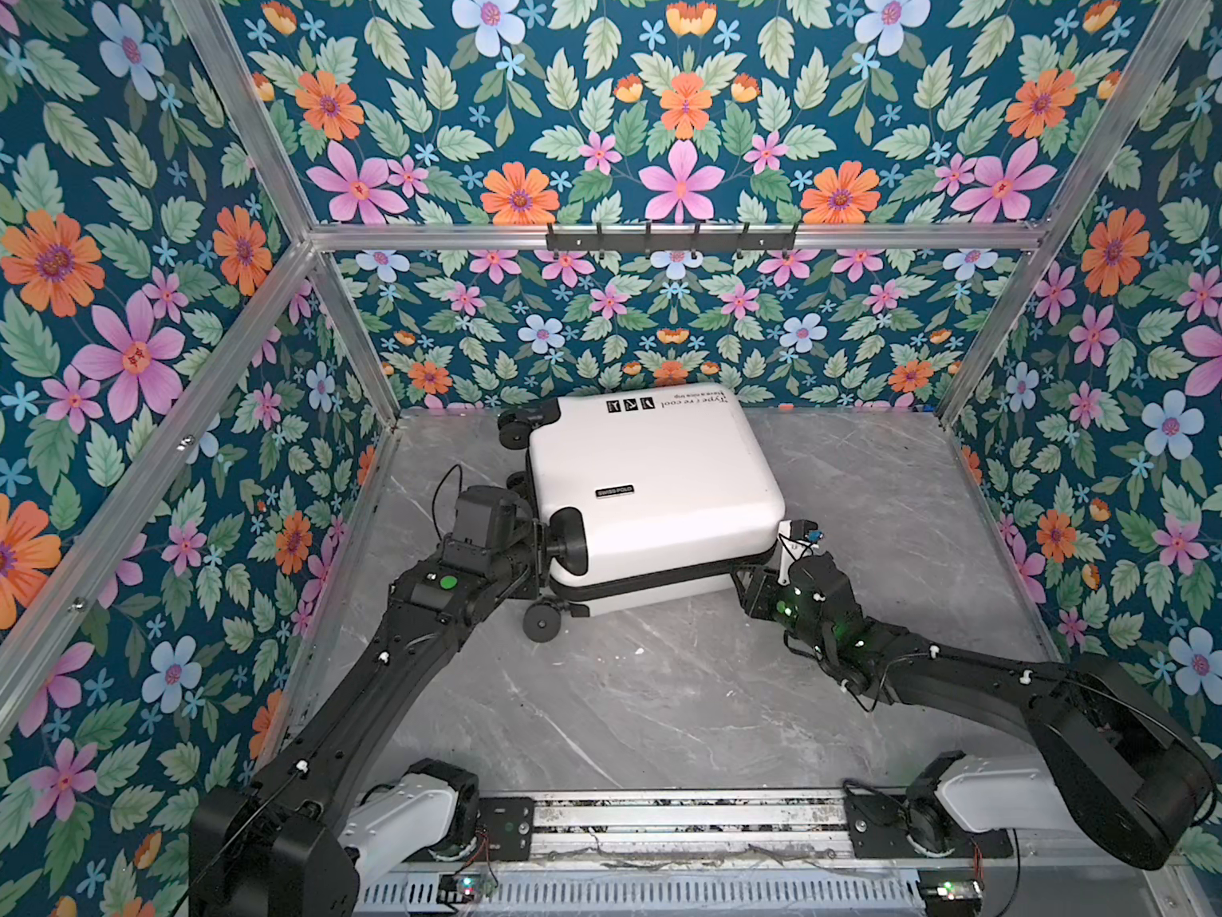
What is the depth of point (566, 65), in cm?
76.7
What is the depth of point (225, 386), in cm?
74.2
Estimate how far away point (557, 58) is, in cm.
76.0
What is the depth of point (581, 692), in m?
0.86
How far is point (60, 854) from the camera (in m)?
0.57
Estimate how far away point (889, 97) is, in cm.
80.5
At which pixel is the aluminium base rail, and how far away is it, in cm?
(622, 828), 76.1 cm
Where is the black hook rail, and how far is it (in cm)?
(598, 241), 93.3 cm
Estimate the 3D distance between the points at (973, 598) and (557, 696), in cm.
68.8
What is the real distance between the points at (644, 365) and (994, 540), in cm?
73.4
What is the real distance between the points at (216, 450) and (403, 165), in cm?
48.3
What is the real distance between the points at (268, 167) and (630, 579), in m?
0.79
